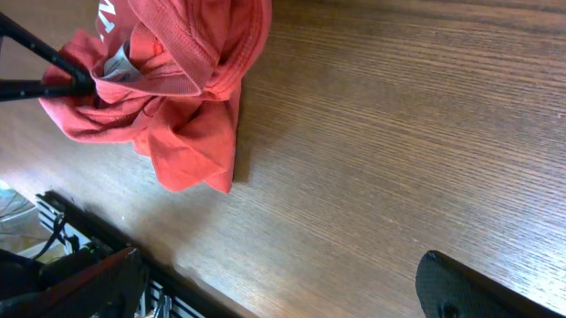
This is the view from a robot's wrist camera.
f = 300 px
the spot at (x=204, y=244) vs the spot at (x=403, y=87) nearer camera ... the spot at (x=403, y=87)
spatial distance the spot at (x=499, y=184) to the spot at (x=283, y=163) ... 0.148 m
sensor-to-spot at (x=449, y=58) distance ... 0.171 m
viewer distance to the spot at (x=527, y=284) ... 0.180 m
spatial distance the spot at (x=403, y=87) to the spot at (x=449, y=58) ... 0.029 m
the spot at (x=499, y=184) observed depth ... 0.174 m
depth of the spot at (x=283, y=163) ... 0.248 m
